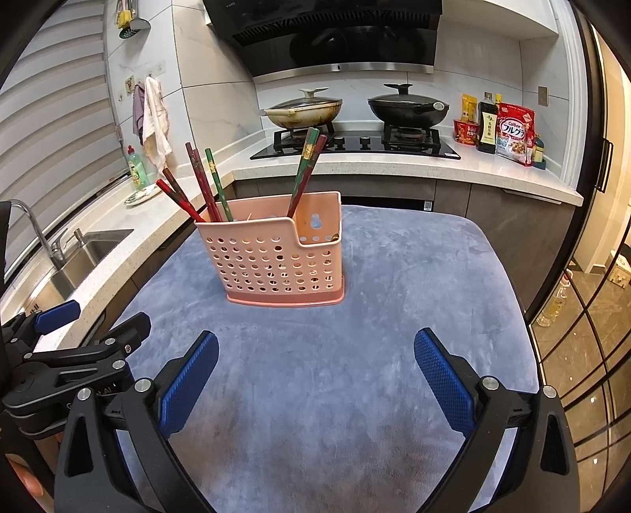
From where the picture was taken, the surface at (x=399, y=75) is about 0.864 m away.
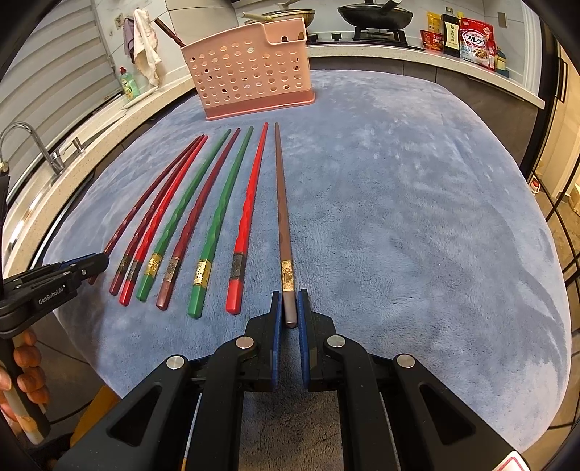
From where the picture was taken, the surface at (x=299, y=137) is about 0.228 m away.
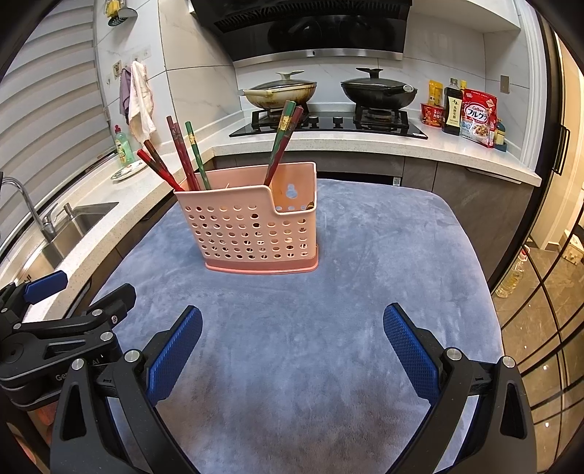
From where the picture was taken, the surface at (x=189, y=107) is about 0.743 m away.
